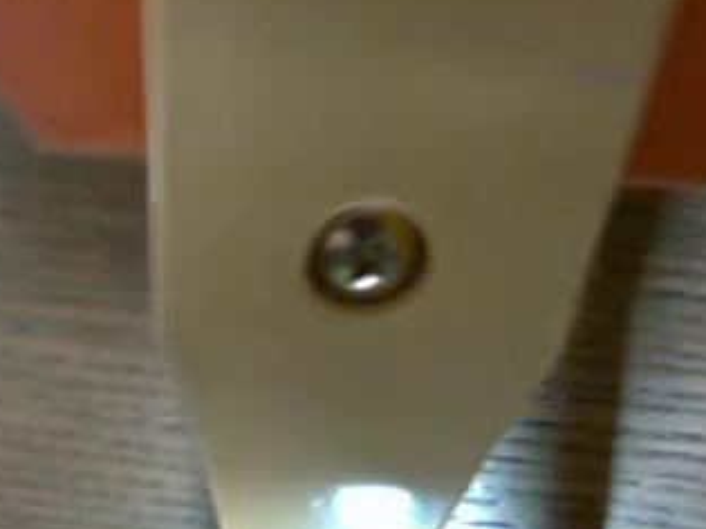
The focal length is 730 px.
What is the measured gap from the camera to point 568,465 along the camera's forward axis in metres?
0.090

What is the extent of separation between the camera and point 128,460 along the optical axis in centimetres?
8.5

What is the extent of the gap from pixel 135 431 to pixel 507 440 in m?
0.044

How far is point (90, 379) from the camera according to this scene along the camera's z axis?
7.9 centimetres

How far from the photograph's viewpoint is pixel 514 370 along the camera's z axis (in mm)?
62

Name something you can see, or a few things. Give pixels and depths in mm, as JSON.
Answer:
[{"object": "cream tool handle", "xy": [400, 252], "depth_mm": 57}]

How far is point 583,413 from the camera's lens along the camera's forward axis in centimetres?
8.7

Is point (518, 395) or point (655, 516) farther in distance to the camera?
point (655, 516)

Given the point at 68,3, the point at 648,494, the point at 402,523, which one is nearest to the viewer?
the point at 68,3

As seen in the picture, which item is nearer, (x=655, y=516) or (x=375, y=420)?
(x=375, y=420)

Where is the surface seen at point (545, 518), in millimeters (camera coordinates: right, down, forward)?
(24, 32, 94)

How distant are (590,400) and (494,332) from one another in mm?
32

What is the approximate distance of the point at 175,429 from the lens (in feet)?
0.273

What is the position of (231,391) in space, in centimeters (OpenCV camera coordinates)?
(-1.0, 1.1, 6.0)

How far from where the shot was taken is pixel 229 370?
6.0 centimetres

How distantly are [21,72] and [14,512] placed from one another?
6.2cm

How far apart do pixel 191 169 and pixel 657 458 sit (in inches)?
2.70

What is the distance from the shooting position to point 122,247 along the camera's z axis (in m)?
0.072
